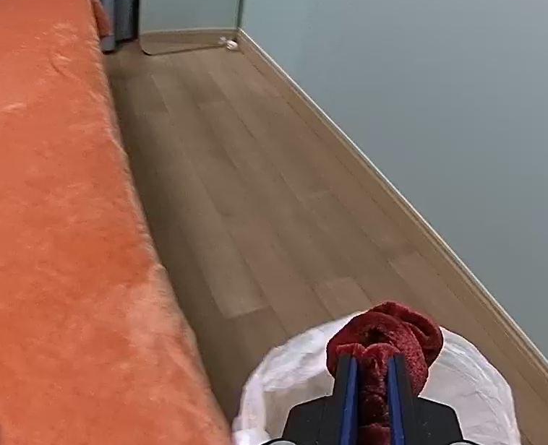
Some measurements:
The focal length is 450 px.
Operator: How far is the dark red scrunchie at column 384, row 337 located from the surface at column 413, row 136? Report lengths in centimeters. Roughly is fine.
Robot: About 116 cm.
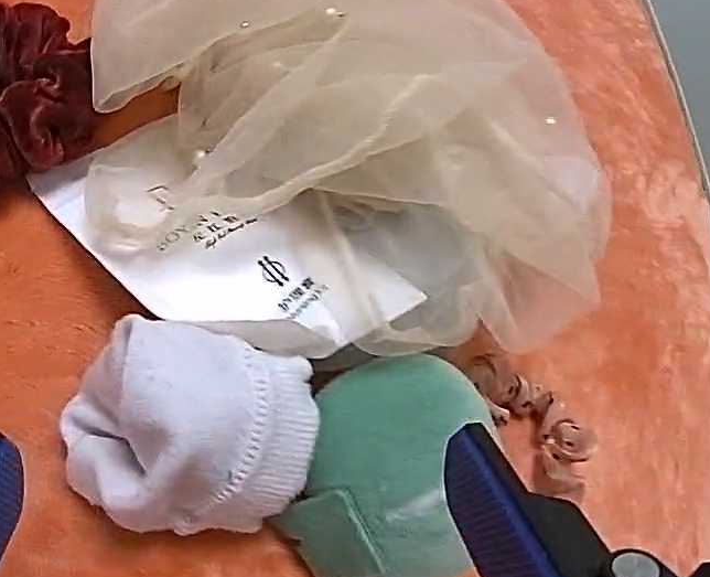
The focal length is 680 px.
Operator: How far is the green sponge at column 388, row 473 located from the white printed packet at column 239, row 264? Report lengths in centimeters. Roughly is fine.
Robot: About 7 cm.
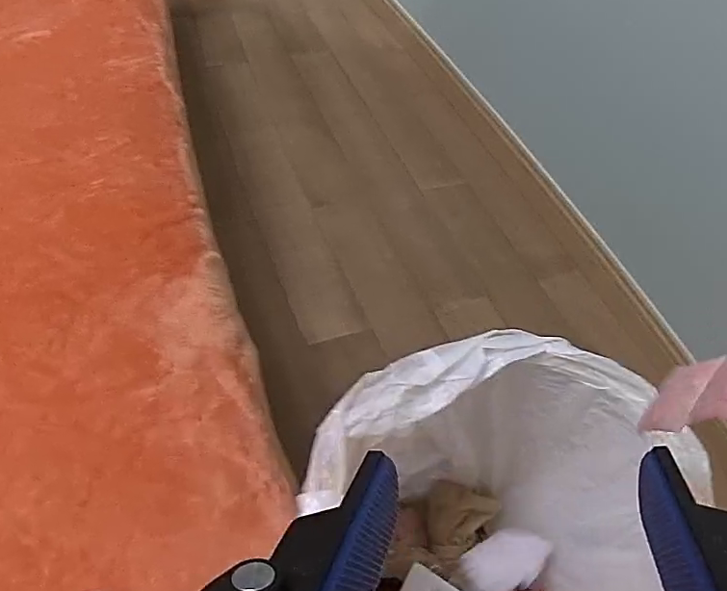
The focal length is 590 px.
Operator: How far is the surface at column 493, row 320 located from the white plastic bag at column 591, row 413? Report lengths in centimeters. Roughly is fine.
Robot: About 69 cm.
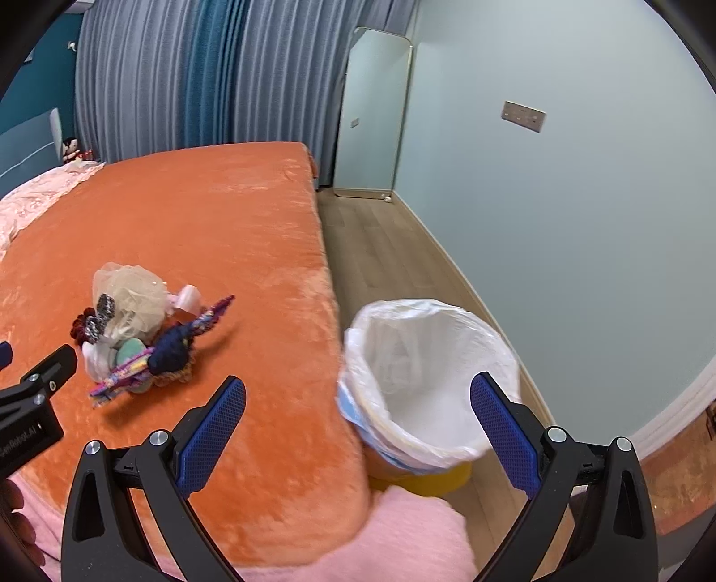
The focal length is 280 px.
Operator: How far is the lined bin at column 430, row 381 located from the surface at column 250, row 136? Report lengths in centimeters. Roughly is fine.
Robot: About 203 cm.
